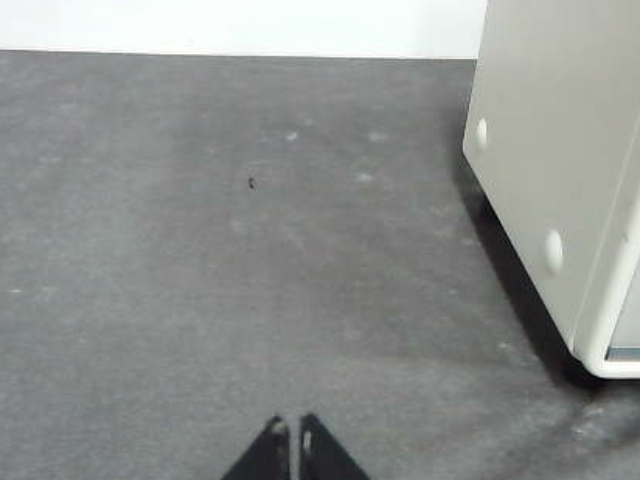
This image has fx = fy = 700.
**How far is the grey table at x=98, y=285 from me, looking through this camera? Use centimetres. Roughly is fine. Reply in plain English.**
The z-distance from the camera to the grey table at x=98, y=285 is 36 cm.

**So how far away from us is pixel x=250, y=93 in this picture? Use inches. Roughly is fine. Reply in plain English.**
The camera sees pixel x=250, y=93 at a depth of 24 in.

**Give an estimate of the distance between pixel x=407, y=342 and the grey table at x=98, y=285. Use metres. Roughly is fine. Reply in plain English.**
Measured in 3D, the distance from pixel x=407, y=342 to the grey table at x=98, y=285 is 0.16 m.

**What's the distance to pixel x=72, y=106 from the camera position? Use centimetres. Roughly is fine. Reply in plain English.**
Pixel x=72, y=106 sits 57 cm from the camera.

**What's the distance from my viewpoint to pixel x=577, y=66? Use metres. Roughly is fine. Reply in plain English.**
From where the picture was taken, pixel x=577, y=66 is about 0.28 m away.

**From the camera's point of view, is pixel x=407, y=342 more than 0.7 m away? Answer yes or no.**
no

